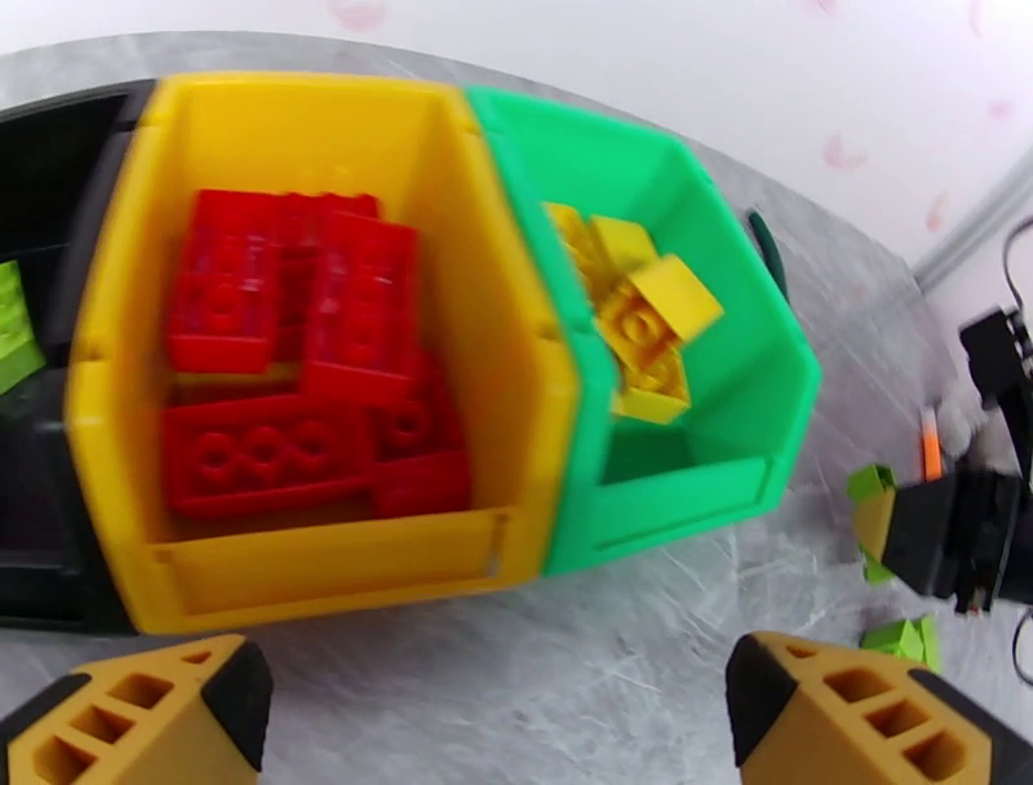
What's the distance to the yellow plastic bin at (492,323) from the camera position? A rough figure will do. 16 centimetres
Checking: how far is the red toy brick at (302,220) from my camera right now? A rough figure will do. 19 centimetres
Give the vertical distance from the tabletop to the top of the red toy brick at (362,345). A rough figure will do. 5 centimetres
